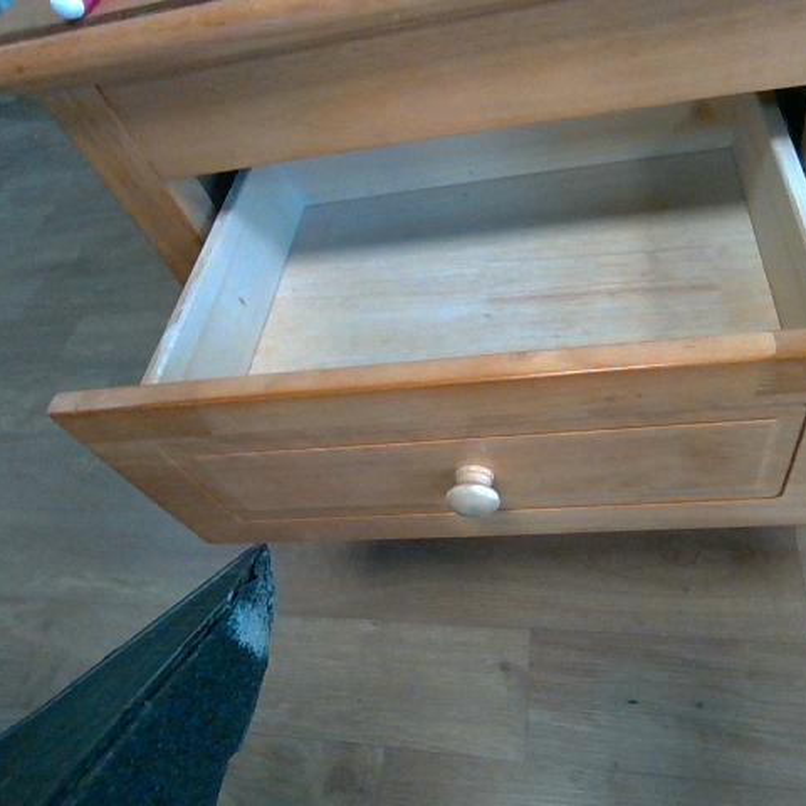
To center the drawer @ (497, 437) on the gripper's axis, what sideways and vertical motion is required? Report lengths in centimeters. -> left: 0.2cm, down: 8.3cm
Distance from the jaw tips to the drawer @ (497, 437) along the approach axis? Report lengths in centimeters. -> 16.6cm
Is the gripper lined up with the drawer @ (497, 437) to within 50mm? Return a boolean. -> false
